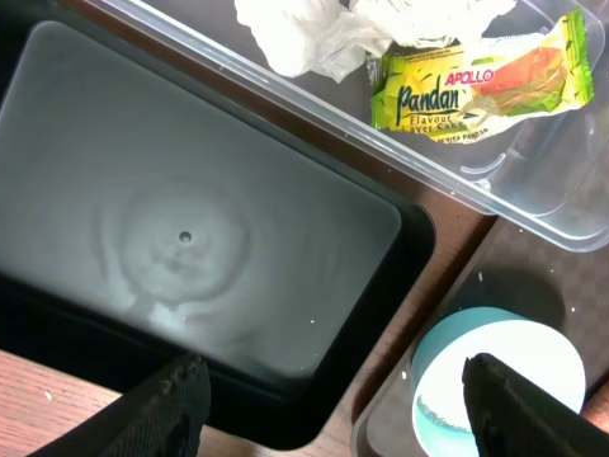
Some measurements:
For the fingers to line up with the black tray at x=3, y=315, the hand should shift 20.5 centimeters to the left.
To be level with the black tray at x=3, y=315, the gripper must still advance 13.2 centimeters.
